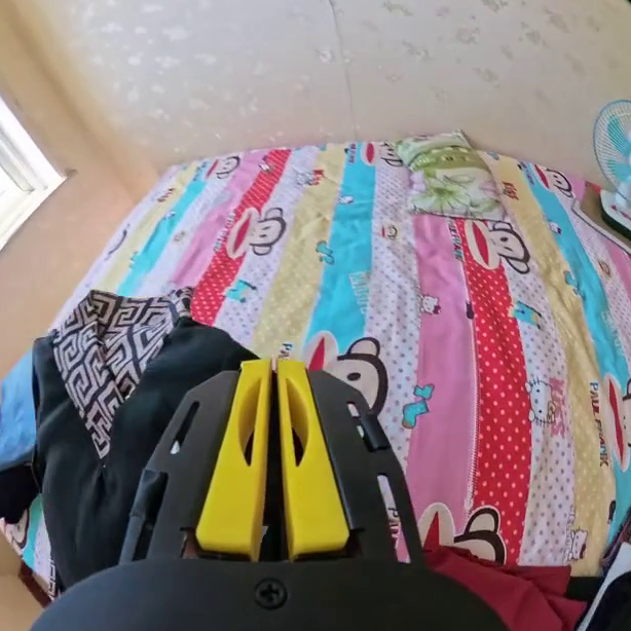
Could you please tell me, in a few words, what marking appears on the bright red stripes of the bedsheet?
Small white polka dots
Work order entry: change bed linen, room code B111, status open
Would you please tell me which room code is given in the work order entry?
B111
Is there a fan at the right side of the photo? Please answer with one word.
Yes
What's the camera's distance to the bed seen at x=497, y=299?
58.9 cm
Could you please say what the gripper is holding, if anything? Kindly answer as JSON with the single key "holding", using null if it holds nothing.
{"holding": null}
